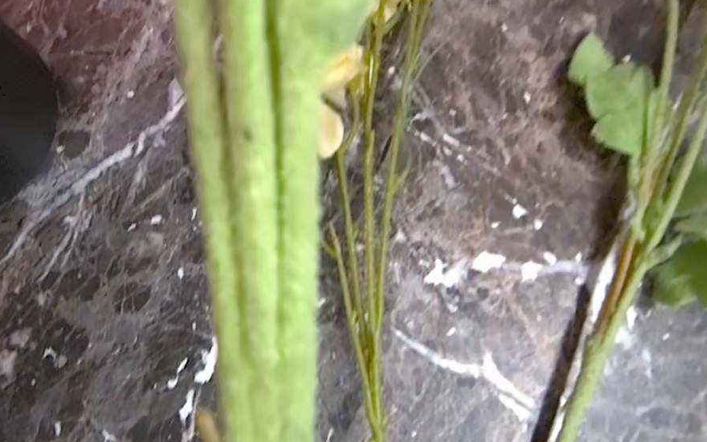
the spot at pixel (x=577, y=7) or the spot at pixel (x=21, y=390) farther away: the spot at pixel (x=577, y=7)
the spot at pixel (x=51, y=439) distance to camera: 23.9 centimeters
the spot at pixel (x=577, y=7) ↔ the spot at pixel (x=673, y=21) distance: 4.6 centimeters
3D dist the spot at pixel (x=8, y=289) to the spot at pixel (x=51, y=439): 7.4 centimeters
